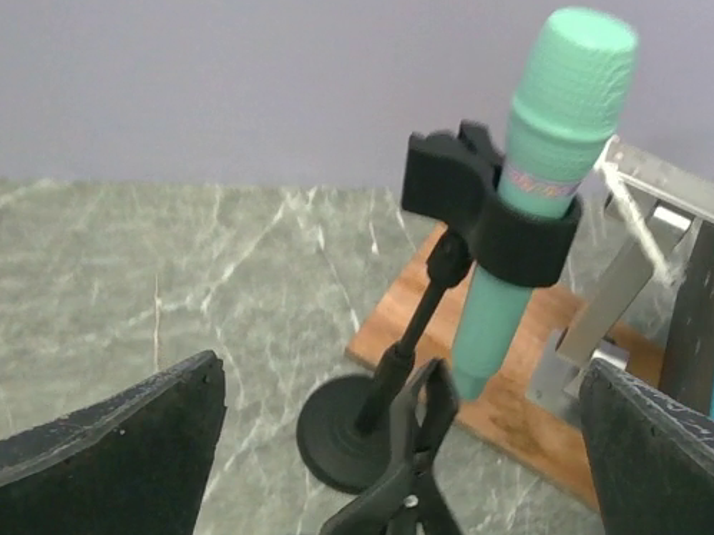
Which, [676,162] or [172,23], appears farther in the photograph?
[676,162]

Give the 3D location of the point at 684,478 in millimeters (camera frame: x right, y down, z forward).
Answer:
(47, 30, 82)

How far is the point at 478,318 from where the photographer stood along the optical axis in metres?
0.32

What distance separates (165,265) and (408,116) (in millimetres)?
293

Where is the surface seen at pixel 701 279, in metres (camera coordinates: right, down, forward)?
(0.291, 0.010, 0.490)

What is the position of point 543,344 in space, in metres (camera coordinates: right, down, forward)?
(0.199, 0.081, 0.637)

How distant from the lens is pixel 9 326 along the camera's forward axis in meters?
0.55

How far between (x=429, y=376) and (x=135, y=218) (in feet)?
1.63

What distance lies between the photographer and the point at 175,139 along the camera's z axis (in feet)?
2.12

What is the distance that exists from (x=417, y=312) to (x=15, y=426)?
0.34 metres

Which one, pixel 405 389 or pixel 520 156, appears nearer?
pixel 405 389

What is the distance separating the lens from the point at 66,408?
1.698 ft

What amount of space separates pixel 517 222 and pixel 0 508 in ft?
0.77

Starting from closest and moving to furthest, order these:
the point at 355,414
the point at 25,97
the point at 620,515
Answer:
1. the point at 620,515
2. the point at 355,414
3. the point at 25,97

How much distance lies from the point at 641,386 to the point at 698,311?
1.307 ft

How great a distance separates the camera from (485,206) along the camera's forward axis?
0.937 ft

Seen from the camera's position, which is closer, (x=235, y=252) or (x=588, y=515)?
(x=588, y=515)

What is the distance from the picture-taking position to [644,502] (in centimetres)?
9.8

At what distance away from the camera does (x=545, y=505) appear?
1.780ft

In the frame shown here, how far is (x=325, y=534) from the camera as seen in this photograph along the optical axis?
0.668 feet

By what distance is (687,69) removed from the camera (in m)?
0.68

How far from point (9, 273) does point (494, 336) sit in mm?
455

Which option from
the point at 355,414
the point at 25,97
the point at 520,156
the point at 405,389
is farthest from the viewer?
the point at 25,97
